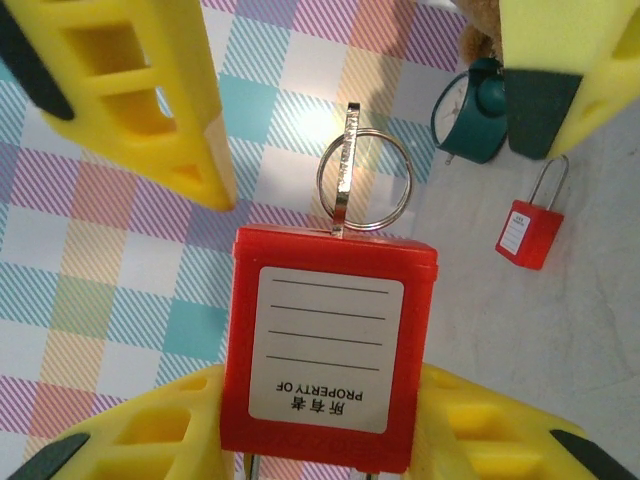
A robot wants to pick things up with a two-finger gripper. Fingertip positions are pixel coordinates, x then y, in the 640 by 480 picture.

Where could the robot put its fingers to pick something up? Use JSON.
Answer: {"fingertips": [[516, 272], [550, 194]]}

